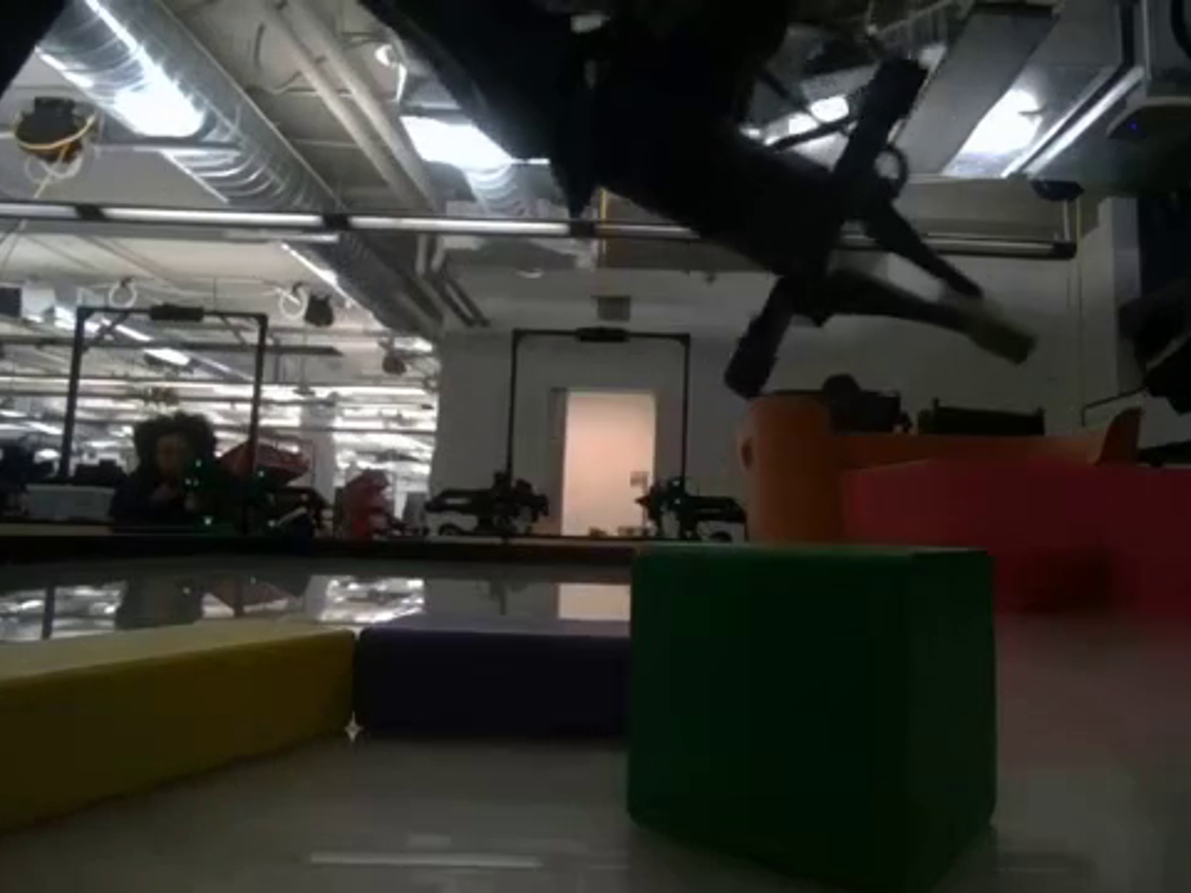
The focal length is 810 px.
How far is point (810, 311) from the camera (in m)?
0.41
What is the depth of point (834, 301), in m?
0.40
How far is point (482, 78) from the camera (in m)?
0.38
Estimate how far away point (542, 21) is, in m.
0.38
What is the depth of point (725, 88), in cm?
42.2
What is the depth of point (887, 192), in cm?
37.3
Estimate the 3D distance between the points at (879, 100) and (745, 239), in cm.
8.6
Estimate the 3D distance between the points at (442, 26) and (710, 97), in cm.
13.4
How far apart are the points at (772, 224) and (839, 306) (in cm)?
5.2
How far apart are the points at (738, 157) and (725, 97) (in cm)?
6.8
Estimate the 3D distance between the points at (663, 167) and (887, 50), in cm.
11.2
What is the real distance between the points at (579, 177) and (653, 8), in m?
0.10
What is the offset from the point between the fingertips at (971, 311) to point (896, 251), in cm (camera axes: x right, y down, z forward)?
-4.5, -2.4, -2.4
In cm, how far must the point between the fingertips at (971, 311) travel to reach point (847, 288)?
7.0
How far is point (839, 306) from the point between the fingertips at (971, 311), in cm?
7.1
